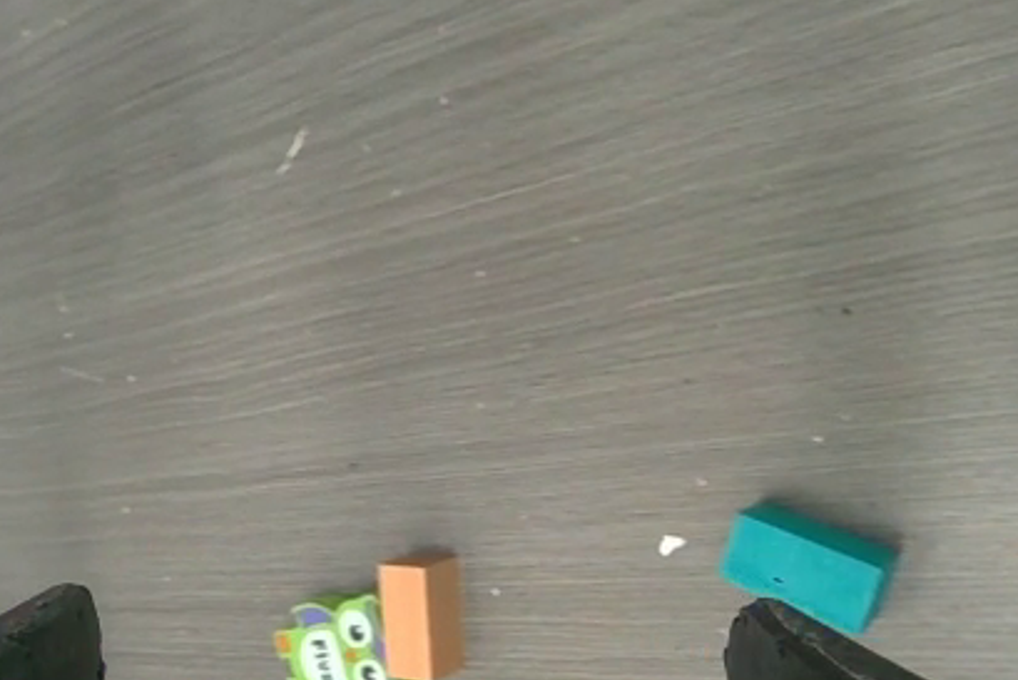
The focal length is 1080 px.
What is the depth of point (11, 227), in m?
0.61
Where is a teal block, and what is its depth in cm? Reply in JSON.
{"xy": [800, 564], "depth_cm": 35.0}
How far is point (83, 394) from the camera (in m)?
0.59
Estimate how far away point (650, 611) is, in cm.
41.2
